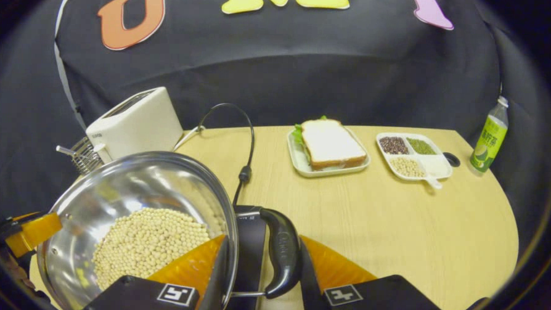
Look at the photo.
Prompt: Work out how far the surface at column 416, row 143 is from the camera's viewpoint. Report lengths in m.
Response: 0.373

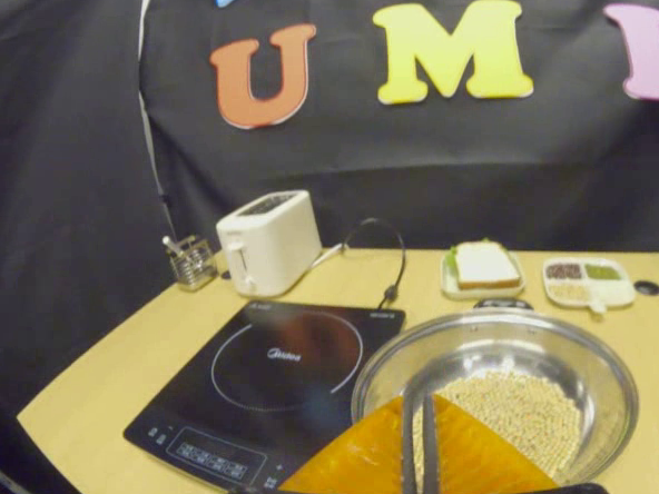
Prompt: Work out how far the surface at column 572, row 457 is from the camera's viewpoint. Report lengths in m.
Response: 0.221

